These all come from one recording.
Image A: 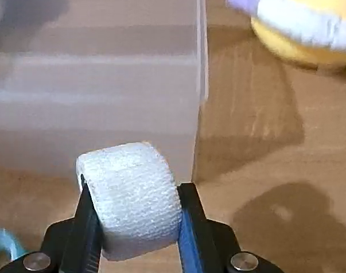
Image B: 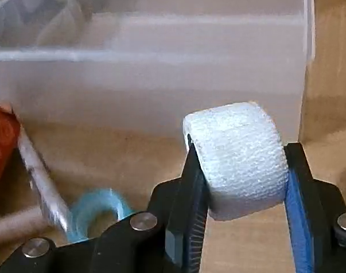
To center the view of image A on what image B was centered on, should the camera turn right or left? Left.
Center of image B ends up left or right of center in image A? Left.
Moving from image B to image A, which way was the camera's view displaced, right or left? Right.
